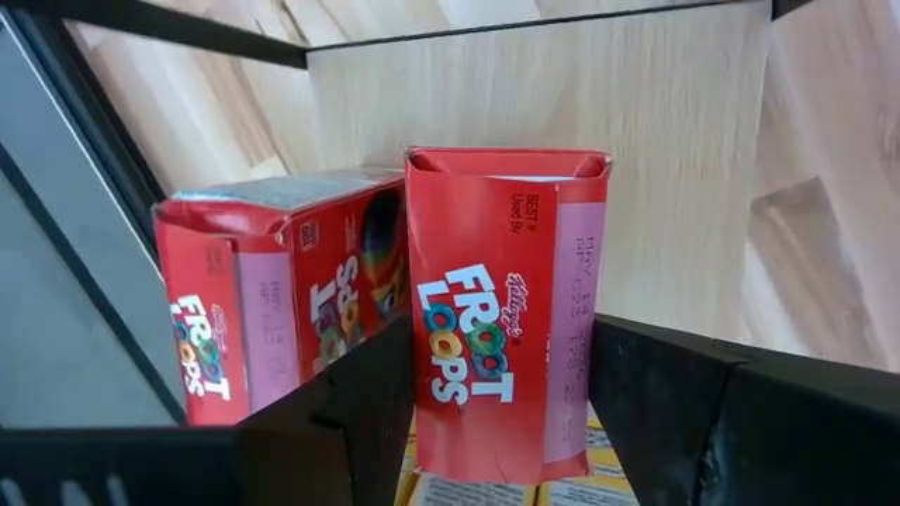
Are my finger tips less than 6 centimetres off from the red cereal box located at (504, 204)?
Yes

